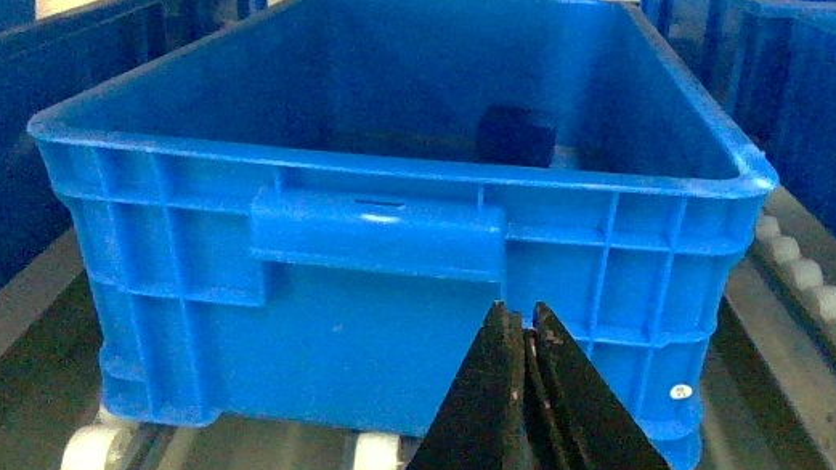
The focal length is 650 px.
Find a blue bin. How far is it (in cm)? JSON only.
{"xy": [304, 241], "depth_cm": 25.7}
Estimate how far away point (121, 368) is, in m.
0.320
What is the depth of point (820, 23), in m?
0.582
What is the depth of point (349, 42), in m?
0.664
